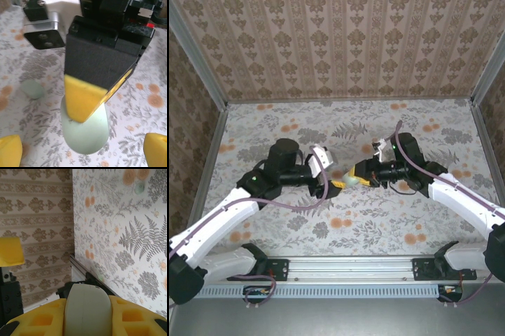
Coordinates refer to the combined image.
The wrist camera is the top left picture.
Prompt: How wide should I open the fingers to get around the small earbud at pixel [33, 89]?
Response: 1.7 inches

